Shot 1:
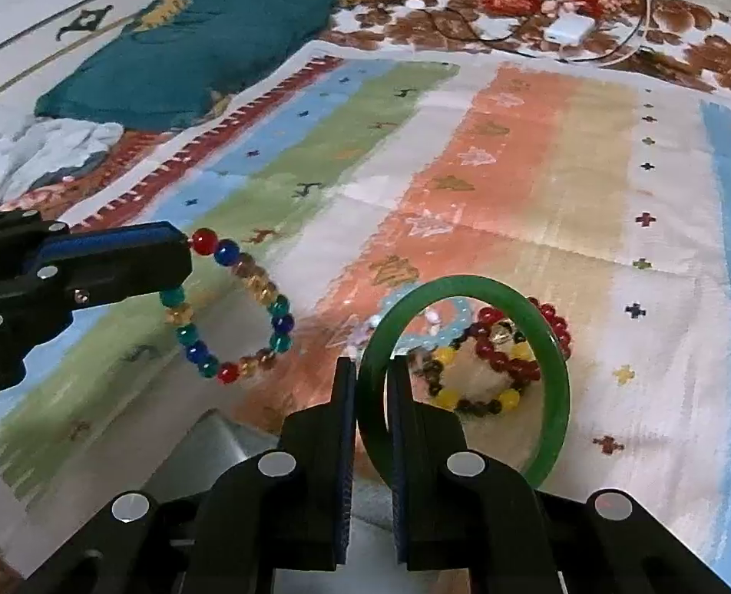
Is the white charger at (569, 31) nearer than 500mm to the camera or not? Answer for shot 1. no
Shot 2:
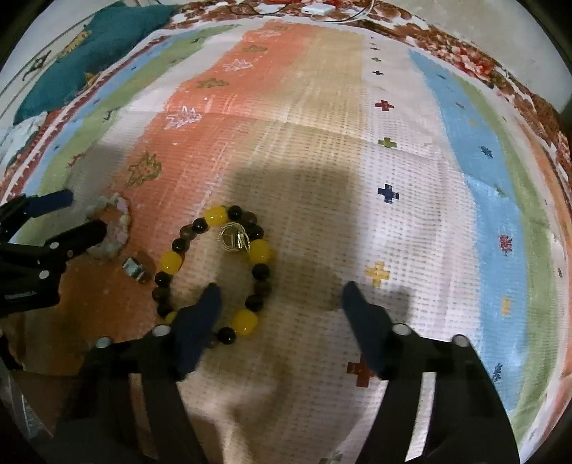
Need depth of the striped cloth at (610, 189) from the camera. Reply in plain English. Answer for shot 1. About 415mm.
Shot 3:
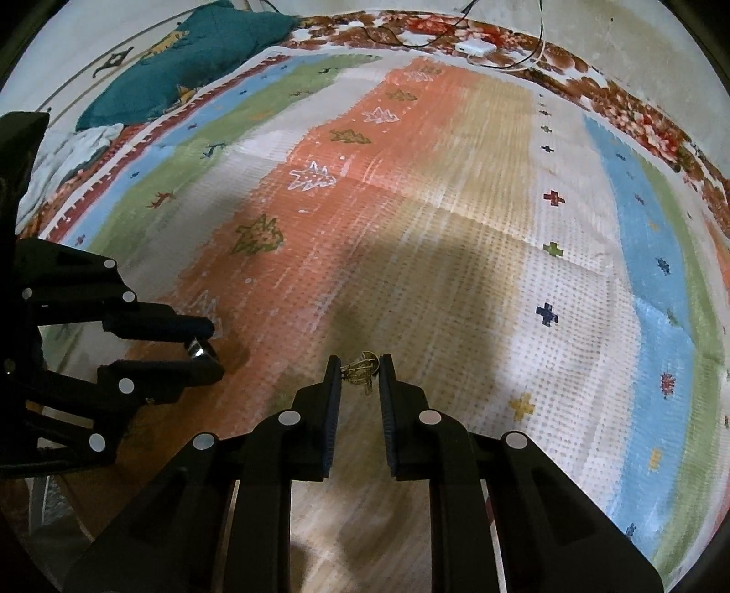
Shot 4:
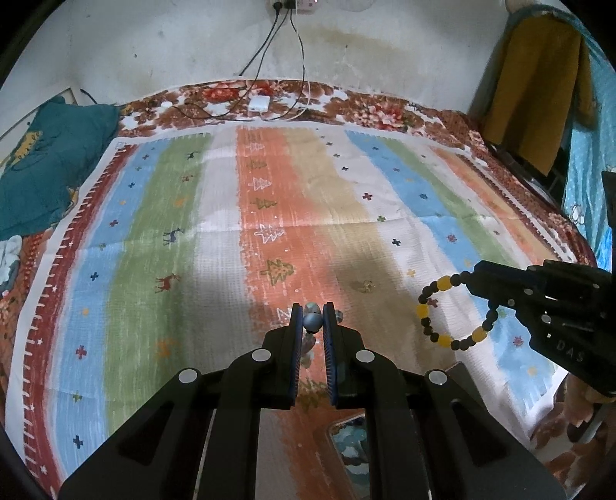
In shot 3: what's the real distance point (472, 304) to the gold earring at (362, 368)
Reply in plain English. Around 71mm.
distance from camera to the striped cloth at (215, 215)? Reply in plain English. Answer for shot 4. Close to 337mm.
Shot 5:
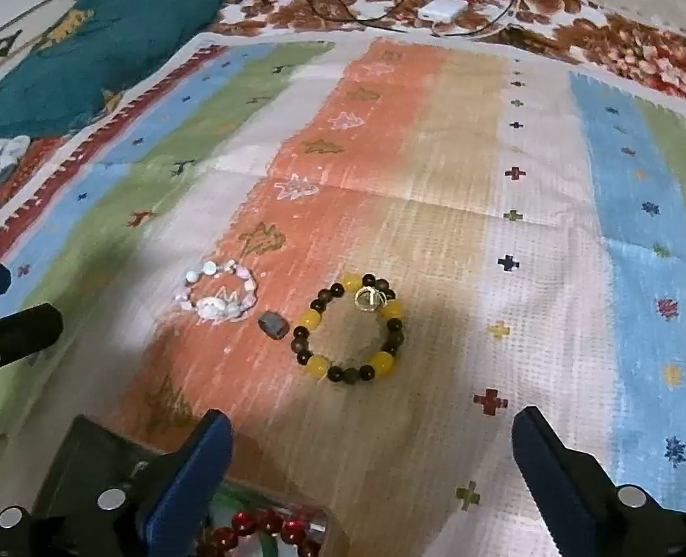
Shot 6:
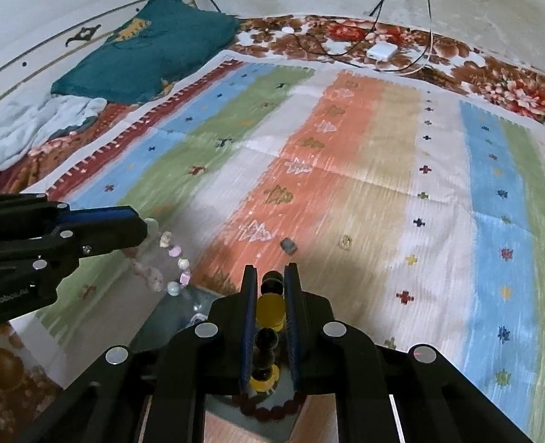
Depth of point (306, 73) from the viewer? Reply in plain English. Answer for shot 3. Close to 353mm.
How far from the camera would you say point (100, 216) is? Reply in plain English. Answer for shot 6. 141mm from the camera.
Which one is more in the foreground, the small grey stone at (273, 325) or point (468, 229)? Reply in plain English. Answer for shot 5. It's the small grey stone at (273, 325).
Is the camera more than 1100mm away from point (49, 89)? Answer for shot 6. no
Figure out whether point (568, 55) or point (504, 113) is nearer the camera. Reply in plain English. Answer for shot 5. That's point (504, 113).
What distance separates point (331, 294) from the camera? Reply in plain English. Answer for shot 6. Its depth is about 291mm.
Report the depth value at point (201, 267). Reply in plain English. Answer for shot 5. That's 310mm.
